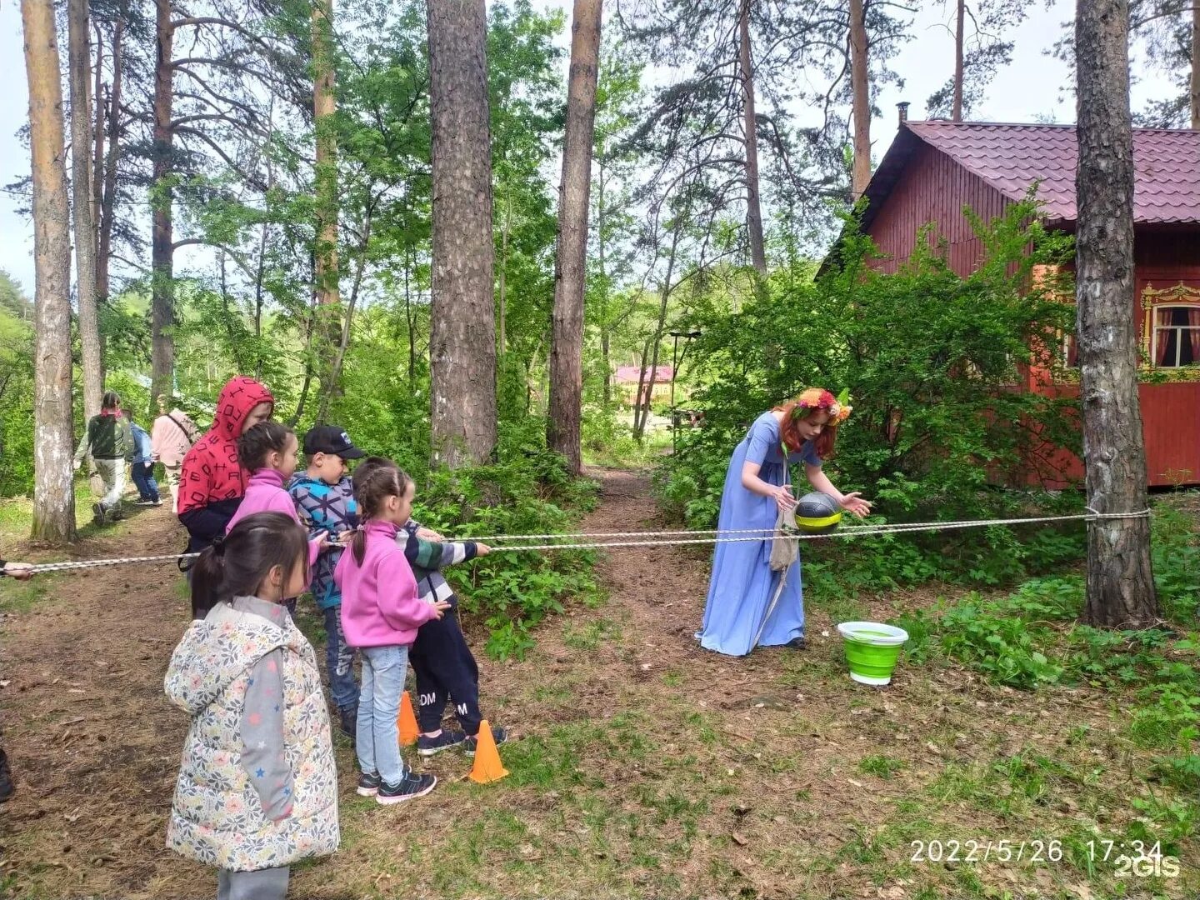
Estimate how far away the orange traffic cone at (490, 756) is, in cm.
352.9
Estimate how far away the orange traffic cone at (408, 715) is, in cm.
401.2
